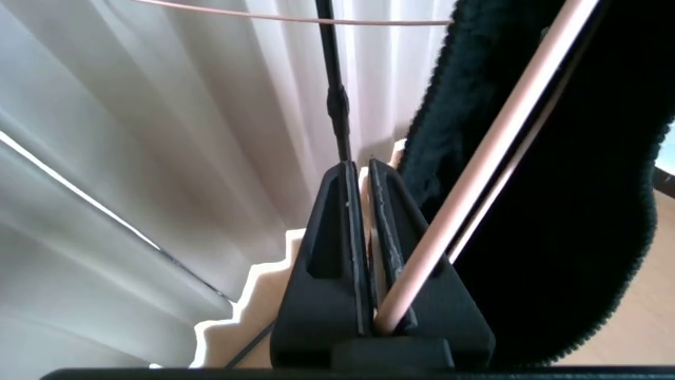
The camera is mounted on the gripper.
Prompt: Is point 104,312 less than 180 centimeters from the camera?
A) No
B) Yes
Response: B)

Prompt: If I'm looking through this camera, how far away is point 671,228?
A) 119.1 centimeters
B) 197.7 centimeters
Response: A)

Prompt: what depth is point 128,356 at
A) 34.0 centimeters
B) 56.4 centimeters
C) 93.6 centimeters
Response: C)

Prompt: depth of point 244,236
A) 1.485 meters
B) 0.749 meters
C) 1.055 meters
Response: C)

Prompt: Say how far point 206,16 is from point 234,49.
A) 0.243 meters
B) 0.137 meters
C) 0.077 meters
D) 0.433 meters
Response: C)

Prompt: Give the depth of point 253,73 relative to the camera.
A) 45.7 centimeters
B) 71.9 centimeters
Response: B)

